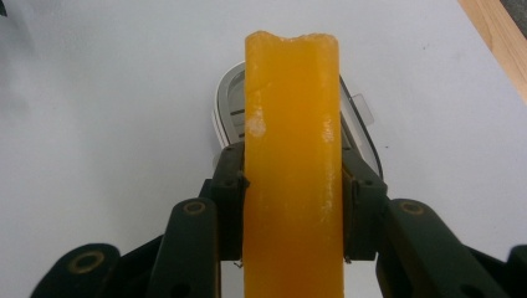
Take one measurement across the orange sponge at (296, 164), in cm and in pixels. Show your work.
Actual size ≈ 3.1 cm
Opposite edges: (244, 164), (341, 164)
Size in the image = 341 − 244 = 97 px
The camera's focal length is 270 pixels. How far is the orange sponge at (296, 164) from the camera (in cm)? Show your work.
Depth = focal length × actual size / size in the image = 270 × 3.1 / 97 = 8.6 cm
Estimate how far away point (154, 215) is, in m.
0.21
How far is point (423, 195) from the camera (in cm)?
21.7
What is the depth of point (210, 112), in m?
0.23
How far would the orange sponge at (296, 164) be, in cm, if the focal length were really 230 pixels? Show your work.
Depth = focal length × actual size / size in the image = 230 × 3.1 / 97 = 7.4 cm
